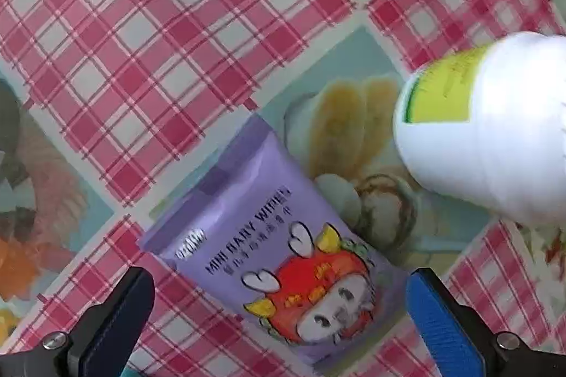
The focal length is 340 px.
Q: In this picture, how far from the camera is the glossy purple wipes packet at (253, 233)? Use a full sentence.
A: Measured from the camera, the glossy purple wipes packet at (253, 233) is 107 millimeters away.
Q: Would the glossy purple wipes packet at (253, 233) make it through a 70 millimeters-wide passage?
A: Yes
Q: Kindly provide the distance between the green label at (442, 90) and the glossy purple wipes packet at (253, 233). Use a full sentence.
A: Measured point to point, the green label at (442, 90) and the glossy purple wipes packet at (253, 233) are 75 millimeters apart.
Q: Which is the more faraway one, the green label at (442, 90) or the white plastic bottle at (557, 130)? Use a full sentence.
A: As for the green label at (442, 90) and the white plastic bottle at (557, 130), the farther away is the green label.
